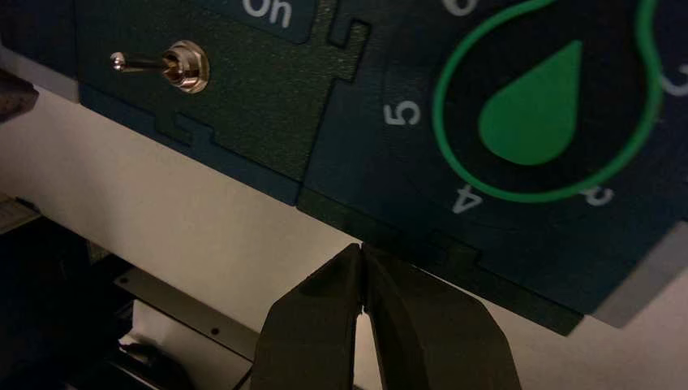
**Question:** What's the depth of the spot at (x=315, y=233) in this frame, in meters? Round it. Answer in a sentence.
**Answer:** The spot at (x=315, y=233) sits 0.23 m from the camera.

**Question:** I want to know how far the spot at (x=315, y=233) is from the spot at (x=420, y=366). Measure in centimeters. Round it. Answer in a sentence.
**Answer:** Going straight from the spot at (x=315, y=233) to the spot at (x=420, y=366) covers 17 cm.

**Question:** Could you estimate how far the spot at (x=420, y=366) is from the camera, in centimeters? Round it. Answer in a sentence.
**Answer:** The range from the camera to the spot at (x=420, y=366) is 7 cm.

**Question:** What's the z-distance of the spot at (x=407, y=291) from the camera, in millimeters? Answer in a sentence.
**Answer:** The z-distance from the camera to the spot at (x=407, y=291) is 91 mm.

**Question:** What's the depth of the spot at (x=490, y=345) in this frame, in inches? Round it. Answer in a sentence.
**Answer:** The spot at (x=490, y=345) appears at a camera distance of 3 in.

